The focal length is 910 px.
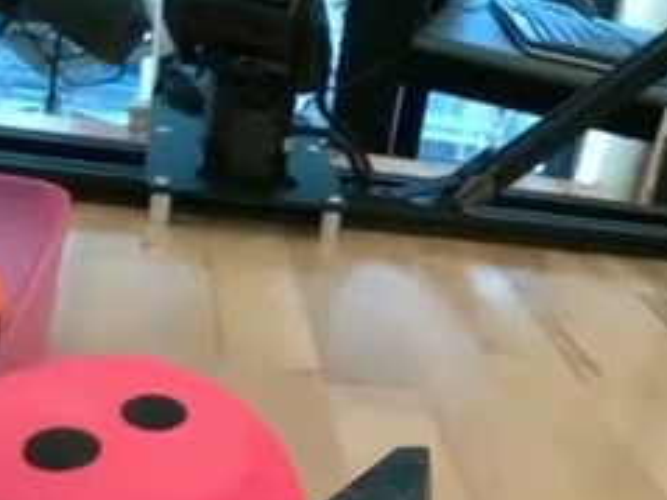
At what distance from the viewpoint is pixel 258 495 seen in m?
0.238

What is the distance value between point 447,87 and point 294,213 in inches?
20.92

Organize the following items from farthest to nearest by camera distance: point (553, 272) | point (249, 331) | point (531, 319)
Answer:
point (553, 272), point (531, 319), point (249, 331)

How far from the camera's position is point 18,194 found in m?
0.423

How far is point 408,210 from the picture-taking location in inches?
25.39

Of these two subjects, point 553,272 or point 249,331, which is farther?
point 553,272

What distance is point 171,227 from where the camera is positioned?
0.590m

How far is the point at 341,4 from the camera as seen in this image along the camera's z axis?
1.113m

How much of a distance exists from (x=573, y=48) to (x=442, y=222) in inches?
20.31

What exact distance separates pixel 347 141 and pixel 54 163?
0.622ft

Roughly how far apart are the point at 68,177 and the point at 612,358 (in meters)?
0.357

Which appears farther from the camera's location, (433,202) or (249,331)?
(433,202)

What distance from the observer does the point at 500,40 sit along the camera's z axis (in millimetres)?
1119

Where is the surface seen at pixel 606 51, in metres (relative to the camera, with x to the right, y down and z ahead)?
(0.331, -0.239, 1.074)

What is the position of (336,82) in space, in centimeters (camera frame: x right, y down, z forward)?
(0.9, -20.2, 113.3)

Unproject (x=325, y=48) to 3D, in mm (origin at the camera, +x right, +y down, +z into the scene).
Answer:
(-2, -127, 594)

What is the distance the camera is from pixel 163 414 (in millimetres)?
253

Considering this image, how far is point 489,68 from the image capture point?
106.8cm

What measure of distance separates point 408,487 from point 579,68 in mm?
1026

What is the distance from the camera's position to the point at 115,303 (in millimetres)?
487

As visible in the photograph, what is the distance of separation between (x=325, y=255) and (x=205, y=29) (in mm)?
154

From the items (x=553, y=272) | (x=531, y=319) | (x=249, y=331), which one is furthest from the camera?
(x=553, y=272)
